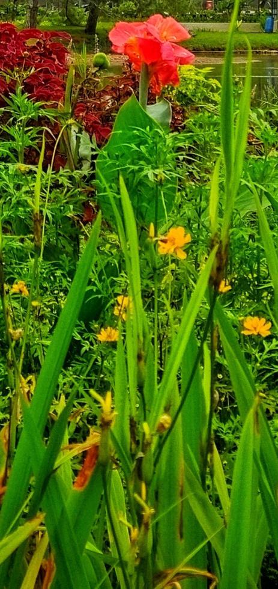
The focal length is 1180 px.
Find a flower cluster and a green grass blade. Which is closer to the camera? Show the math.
Flower cluster: pixel (154, 48), depth ≈ 239.9 cm
Green grass blade: pixel (194, 448), depth ≈ 129.6 cm
Compare the depths: 129.6 < 239.9
Closer: green grass blade
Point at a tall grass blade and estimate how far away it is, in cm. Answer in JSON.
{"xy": [181, 341], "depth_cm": 112.7}
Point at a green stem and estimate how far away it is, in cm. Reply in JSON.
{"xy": [188, 383], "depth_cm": 116.8}
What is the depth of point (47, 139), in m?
3.14
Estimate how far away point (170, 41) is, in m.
2.47
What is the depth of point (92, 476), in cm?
115.5
